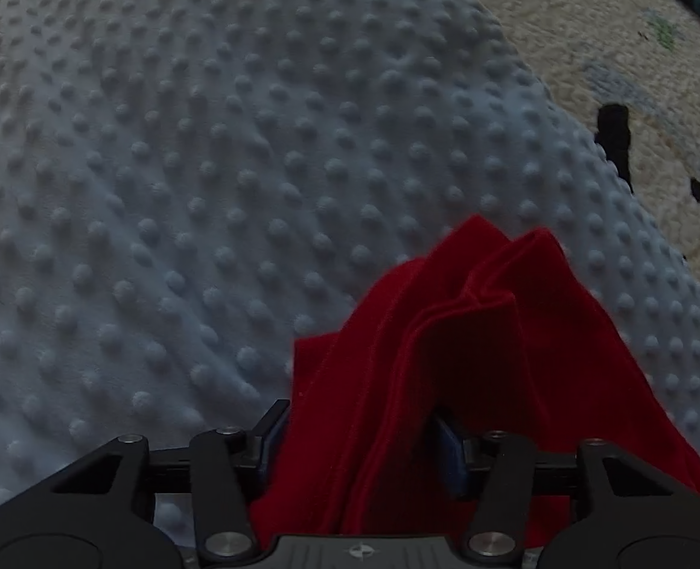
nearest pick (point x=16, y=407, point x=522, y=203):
point x=16, y=407
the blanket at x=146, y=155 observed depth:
191 millimetres
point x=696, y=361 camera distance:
202 millimetres
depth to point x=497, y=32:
253 millimetres
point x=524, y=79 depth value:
245 millimetres
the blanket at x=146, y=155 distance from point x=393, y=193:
120 millimetres
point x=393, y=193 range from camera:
210 millimetres
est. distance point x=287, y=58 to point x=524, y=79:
145 millimetres
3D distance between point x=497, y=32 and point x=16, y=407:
337 millimetres
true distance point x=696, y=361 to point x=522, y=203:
143 millimetres
